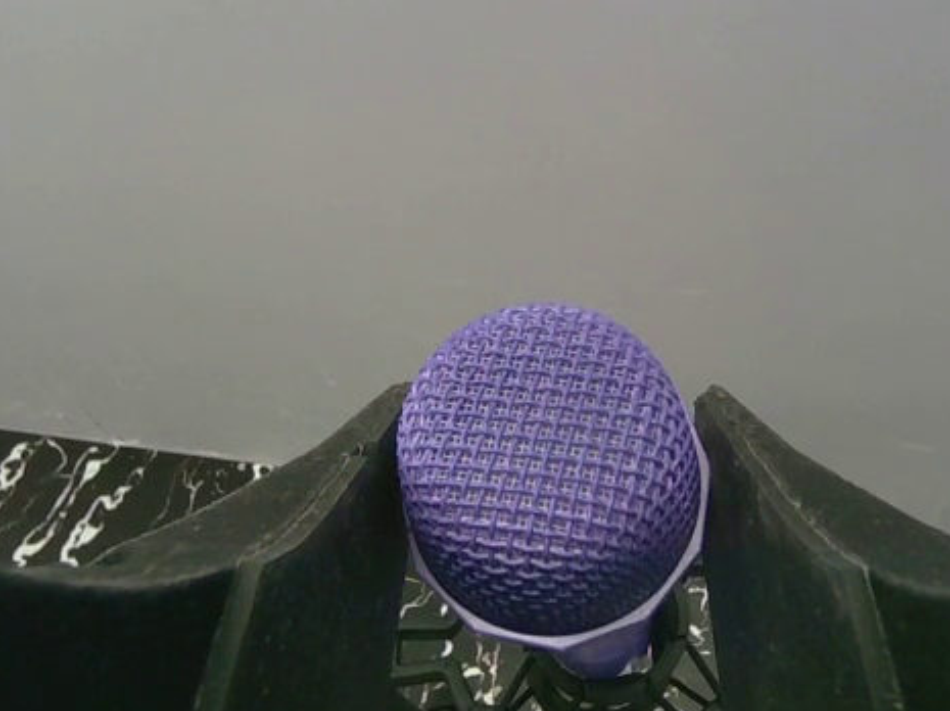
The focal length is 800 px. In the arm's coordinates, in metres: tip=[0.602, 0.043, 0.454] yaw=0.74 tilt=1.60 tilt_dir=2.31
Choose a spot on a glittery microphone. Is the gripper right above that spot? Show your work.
Glittery microphone: pixel (550, 454)
Where the gripper would land: (558, 406)
Offset right in the picture ≈ 0.003 m
Offset up in the picture ≈ -0.027 m
Picture right, in the arm's axes = (cos(yaw), sin(yaw)) = (cos(0.74), sin(0.74)) = (0.738, 0.674)
Picture up, in the arm's axes = (-sin(yaw), cos(yaw)) = (-0.674, 0.738)
Move = offset right · picture right + offset up · picture up = 0.003 · (0.738, 0.674) + (-0.027) · (-0.674, 0.738) = (0.020, -0.018) m
Goal = tip + move = (0.602, 0.043) + (0.020, -0.018) = (0.622, 0.025) m
Length of the move = √(0.020² + (-0.018)²) = 0.027 m
Lined up (within 0.02 m)? 0.027 ≥ 0.02, so no
